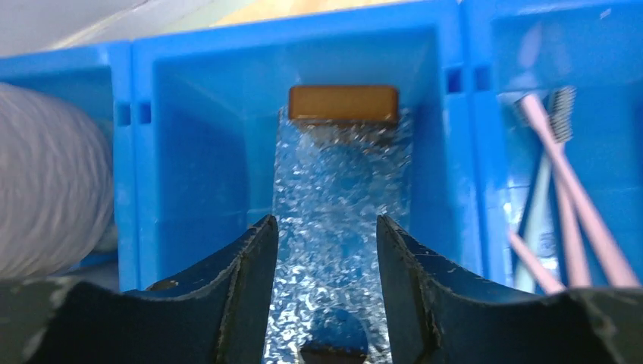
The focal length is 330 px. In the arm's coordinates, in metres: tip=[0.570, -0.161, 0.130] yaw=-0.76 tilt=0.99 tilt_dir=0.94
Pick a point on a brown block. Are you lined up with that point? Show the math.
Brown block: pixel (343, 103)
Spot straight below the gripper: (338, 223)
Gap right in the image ≈ 0.005 m
Gap up in the image ≈ 0.063 m
Image right, in the arm's axes = (cos(yaw), sin(yaw)) = (cos(-0.76), sin(-0.76)) = (0.725, -0.689)
Image up, in the arm's axes = (-sin(yaw), cos(yaw)) = (0.689, 0.725)
Move = gap right × image right + gap up × image up = 0.005 × (0.725, -0.689) + 0.063 × (0.689, 0.725) = (0.047, 0.042) m
New position = tip + move = (0.570, -0.161) + (0.047, 0.042) = (0.617, -0.119) m
Length of the move = √(0.047² + 0.042²) = 0.063 m
Lined up (within 0.02 m)? 0.063 ≥ 0.02, so no
